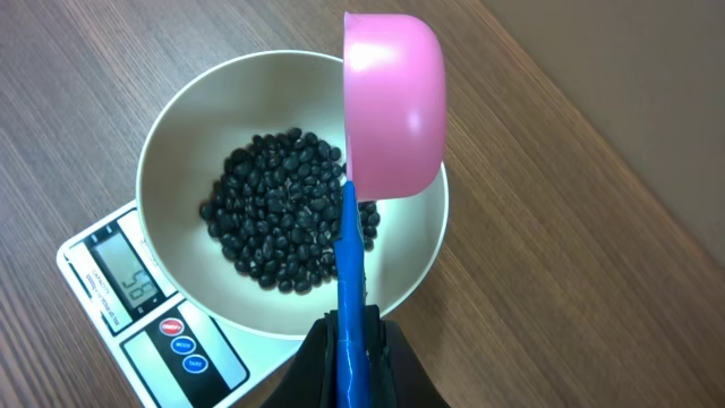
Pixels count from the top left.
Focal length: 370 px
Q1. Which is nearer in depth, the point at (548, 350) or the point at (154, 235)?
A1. the point at (154, 235)

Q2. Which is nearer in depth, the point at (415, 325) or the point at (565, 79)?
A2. the point at (415, 325)

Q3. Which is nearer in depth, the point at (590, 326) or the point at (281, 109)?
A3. the point at (281, 109)

